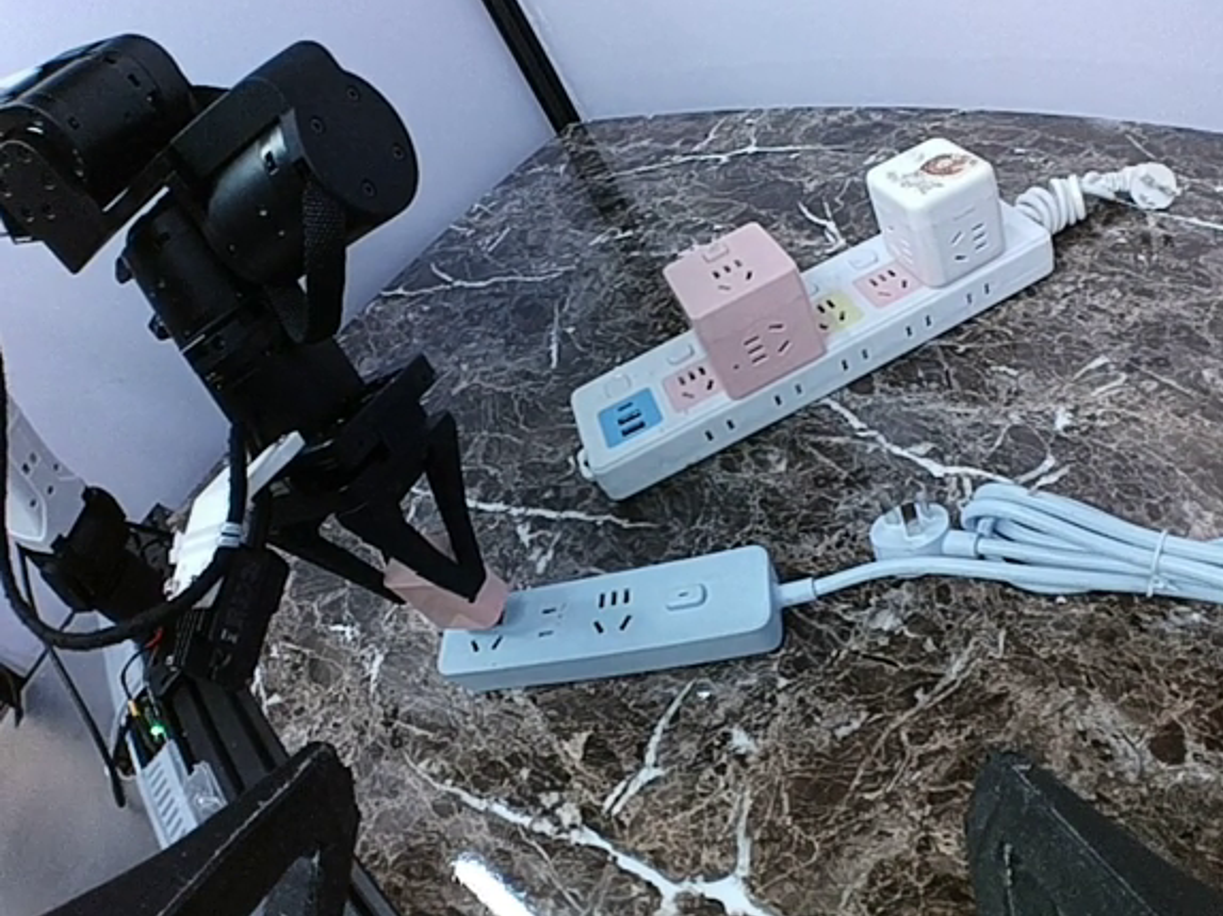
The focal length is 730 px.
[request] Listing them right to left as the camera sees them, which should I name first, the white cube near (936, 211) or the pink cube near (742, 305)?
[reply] the white cube
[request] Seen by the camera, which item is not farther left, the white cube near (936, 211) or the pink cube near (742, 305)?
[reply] the white cube
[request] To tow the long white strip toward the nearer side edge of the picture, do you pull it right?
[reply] yes
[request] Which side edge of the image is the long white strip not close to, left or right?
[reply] left
